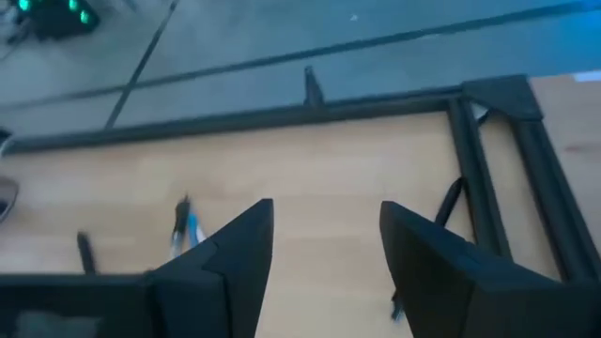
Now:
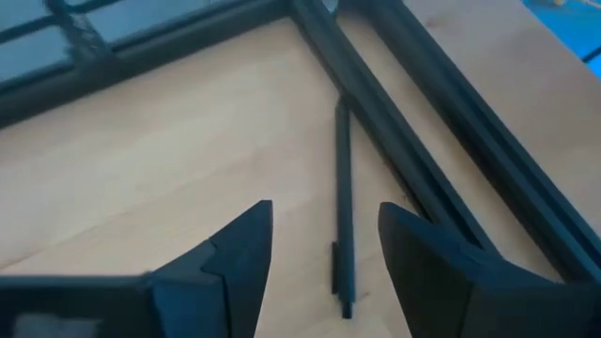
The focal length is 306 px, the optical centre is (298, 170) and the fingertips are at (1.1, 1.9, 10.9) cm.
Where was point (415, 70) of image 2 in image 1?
[532, 176]
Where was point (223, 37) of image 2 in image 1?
[394, 114]
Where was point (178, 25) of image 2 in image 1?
[368, 100]
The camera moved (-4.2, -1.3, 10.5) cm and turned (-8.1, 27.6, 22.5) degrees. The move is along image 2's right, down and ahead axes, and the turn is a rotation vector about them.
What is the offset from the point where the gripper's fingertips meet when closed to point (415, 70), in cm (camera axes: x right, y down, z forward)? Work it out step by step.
Same point in image 1: (532, 176)
Lens distortion: small
Without the rotation = (532, 176) rotated by (8.1, -27.6, -22.5) degrees = (337, 87)
Disparity in x = 337 - 415 = -78 px
Pixels from centre = 337 - 298 = 39 px
Depth = (focal length * move right - pixels from centre * move ahead) / disparity = (306 * (-4.2) - 39 * 10.5) / (-78) = (-1285.2 - 409.5) / (-78) = -1694.7 / (-78) = 21.7 cm
Right of the camera = (x - centre x) * depth / focal length = (415 - 298) * 21.7 / 306 = 8.3 cm
Down from the camera = (y - centre y) * depth / focal length = (70 - 170) * 21.7 / 306 = -7.1 cm
Offset = (right, down, depth) - fingertips = (8.3, -7.1, 21.7) - (1.1, 1.9, 10.9) = (7.2, -9.0, 10.8) cm
Is that point where the fingertips would close? no
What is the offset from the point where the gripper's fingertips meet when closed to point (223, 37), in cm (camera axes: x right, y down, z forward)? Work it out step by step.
Same point in image 1: (394, 114)
Lens distortion: small
Without the rotation = (394, 114) rotated by (8.1, -27.6, -22.5) degrees = (209, 65)
Disparity in y = 65 - 37 = 28 px
Pixels from centre = 65 - 170 = -105 px
Depth = (focal length * move down - pixels from centre * move ahead) / disparity = (306 * (-1.3) - (-105) * 10.5) / 28 = (-397.8 - (-1102.5)) / 28 = 704.7 / 28 = 25.2 cm
Right of the camera = (x - centre x) * depth / focal length = (223 - 298) * 25.2 / 306 = -6.2 cm
Down from the camera = (y - centre y) * depth / focal length = (37 - 170) * 25.2 / 306 = -11.0 cm
Offset = (right, down, depth) - fingertips = (-6.2, -11.0, 25.2) - (1.1, 1.9, 10.9) = (-7.3, -12.9, 14.3) cm
Is that point where the fingertips would close? no
